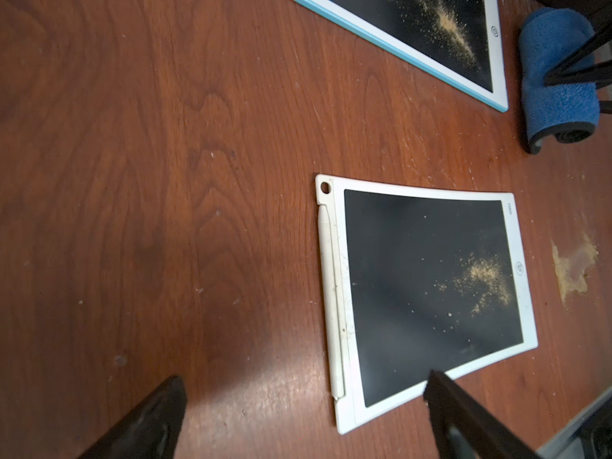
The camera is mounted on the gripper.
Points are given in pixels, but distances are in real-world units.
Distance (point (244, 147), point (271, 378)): 0.130 m
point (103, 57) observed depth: 0.136 m
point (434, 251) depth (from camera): 0.217 m
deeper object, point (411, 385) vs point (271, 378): Point (411, 385)
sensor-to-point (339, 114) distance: 0.197 m
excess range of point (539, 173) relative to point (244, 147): 0.161 m
